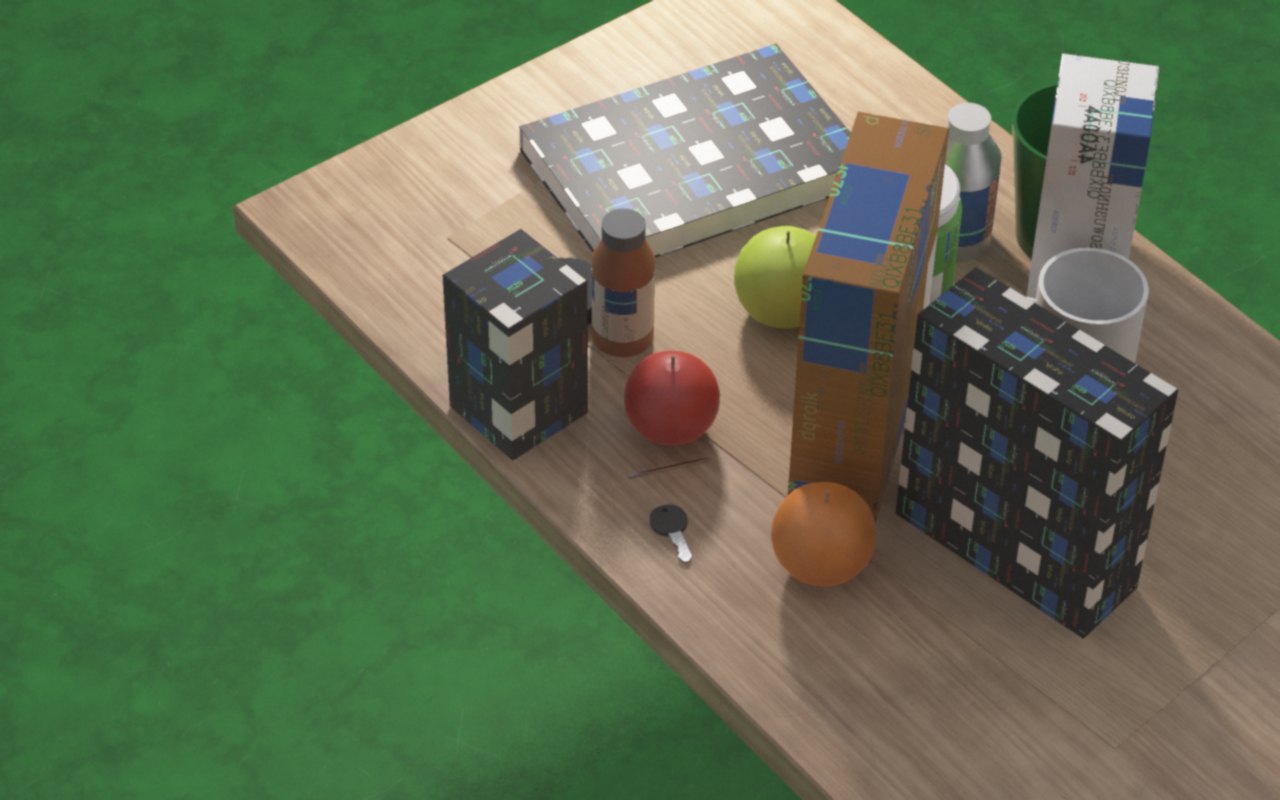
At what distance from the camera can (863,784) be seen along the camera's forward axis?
5.844 ft

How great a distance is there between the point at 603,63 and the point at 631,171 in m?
0.16

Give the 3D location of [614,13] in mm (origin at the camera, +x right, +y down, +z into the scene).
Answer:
(-29, -441, 3301)

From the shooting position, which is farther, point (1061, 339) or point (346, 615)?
point (346, 615)

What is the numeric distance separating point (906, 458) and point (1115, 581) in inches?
6.15

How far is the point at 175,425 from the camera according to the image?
285.4 centimetres

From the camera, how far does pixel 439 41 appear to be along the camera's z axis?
3.26m

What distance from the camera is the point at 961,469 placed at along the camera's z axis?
1852 mm

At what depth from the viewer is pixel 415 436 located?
112.08 inches

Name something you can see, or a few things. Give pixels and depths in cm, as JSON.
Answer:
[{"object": "bottle", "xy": [623, 286], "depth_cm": 198.1}]

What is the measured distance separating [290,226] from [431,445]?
2.425 ft

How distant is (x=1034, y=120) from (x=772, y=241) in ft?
0.72

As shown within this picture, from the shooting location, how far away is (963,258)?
2.10 metres

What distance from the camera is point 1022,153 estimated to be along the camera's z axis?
6.673ft

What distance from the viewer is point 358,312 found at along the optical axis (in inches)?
81.13

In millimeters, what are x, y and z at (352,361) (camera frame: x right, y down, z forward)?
(-290, -39, 2917)

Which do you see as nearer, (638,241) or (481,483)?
(638,241)

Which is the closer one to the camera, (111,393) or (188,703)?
(188,703)
